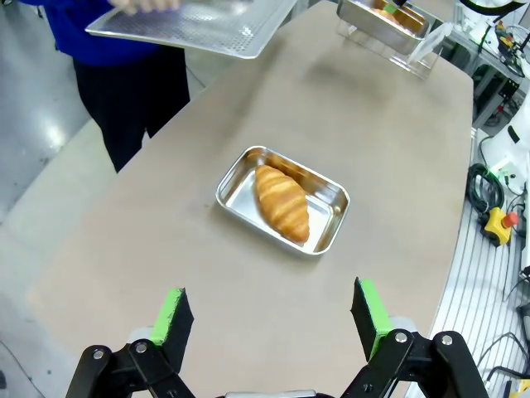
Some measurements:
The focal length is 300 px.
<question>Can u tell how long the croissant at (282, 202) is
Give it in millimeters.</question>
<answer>About 111 mm</answer>
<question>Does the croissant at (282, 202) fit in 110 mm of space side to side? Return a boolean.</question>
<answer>True</answer>
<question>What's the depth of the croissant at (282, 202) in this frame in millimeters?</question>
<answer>About 450 mm</answer>
